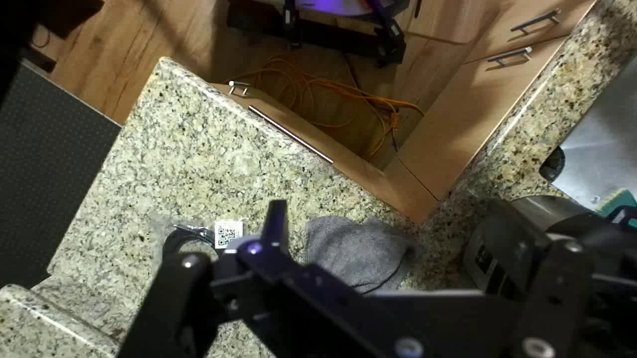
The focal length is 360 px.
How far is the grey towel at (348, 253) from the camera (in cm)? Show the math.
Physical size ≈ 19.5 cm
Edge pixels: (307, 252), (410, 257)
Apparent size = √((410 − 307)² + (257 − 252)²) = 103 px
Depth = focal length × physical size ÷ apparent size = 360 × 19.5 ÷ 103 = 68.2 cm
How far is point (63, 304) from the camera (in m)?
0.677
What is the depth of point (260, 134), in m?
0.652
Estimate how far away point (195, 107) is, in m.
0.647
